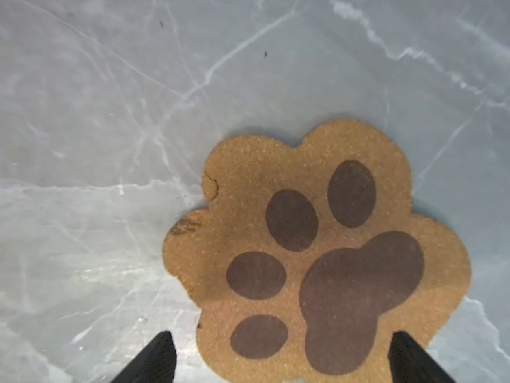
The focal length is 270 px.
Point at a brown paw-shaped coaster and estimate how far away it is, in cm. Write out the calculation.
Position in the image: (309, 266)
Opposite edges: (223, 377), (396, 146)
Apparent span = √((396 − 223)² + (377 − 146)²) = 289 px
Physical span ≈ 12.0 cm
Depth = focal length × physical span ÷ apparent span = 270 × 12.0 ÷ 289 = 11.2 cm
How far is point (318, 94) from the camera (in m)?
0.11
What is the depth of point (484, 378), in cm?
12.8
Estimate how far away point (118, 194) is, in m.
0.11
